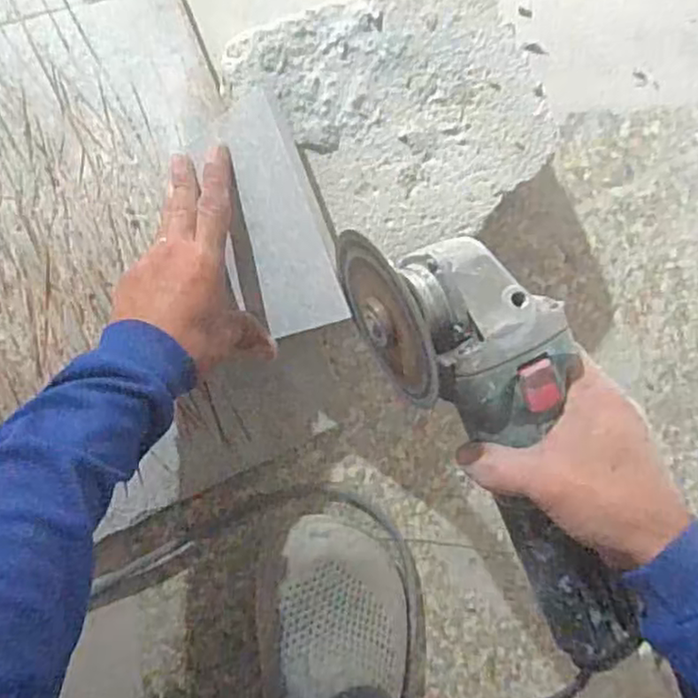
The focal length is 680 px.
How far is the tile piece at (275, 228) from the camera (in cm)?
43.1
